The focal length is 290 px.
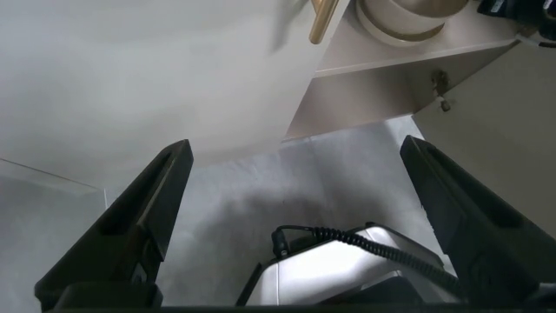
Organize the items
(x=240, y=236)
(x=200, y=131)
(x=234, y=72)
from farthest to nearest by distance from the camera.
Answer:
(x=240, y=236) → (x=200, y=131) → (x=234, y=72)

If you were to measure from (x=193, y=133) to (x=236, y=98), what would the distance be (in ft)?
0.360

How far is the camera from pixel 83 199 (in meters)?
0.538

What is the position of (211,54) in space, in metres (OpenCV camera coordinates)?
(-0.057, -0.093, 0.252)

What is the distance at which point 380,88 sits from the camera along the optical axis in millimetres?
752

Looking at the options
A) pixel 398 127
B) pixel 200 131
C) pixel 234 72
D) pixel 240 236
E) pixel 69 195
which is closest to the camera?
pixel 234 72

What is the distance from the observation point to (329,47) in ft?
1.441

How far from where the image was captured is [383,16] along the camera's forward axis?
16.21 inches

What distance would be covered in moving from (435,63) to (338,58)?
37.1 cm

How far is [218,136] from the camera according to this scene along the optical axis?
46.5 cm

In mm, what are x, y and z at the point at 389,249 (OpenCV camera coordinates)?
(211, 168, 521)

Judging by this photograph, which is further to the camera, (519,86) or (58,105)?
(519,86)

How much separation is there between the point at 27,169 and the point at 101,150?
9.5 centimetres

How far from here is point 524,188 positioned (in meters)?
0.556

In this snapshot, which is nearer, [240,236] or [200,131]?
[200,131]

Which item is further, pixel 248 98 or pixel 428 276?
pixel 428 276

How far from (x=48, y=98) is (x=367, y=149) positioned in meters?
0.772

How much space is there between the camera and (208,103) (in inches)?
13.45

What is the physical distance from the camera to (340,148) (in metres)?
0.844

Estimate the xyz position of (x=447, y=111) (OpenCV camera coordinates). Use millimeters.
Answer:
(409, -110, 665)

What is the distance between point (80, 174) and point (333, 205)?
0.599 meters

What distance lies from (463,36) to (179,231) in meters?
0.732

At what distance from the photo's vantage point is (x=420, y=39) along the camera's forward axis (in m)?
0.435
